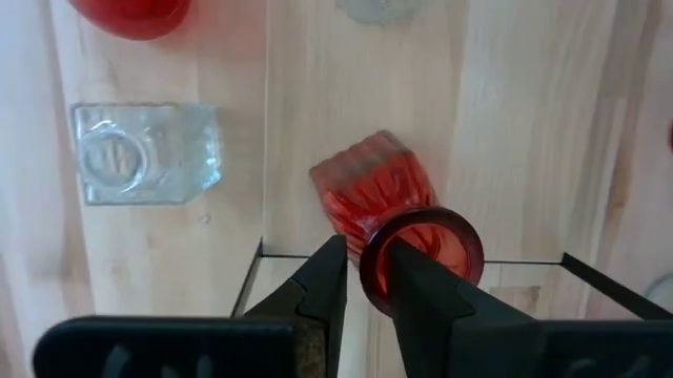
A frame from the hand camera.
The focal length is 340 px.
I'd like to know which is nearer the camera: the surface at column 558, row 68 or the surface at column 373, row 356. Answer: surface at column 558, row 68
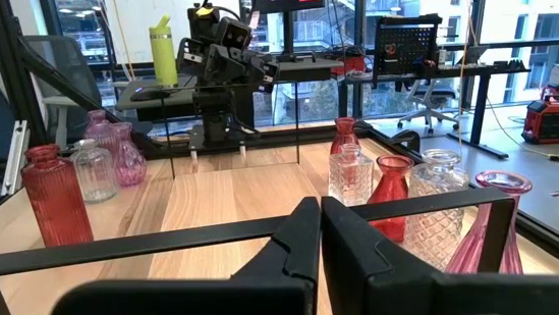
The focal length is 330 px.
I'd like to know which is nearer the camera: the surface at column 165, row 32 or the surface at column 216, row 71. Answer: surface at column 216, row 71
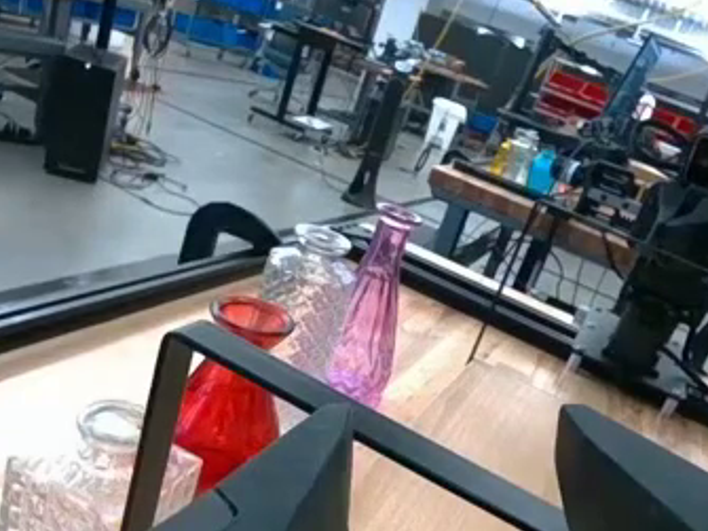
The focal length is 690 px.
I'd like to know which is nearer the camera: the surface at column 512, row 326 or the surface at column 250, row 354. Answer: surface at column 250, row 354
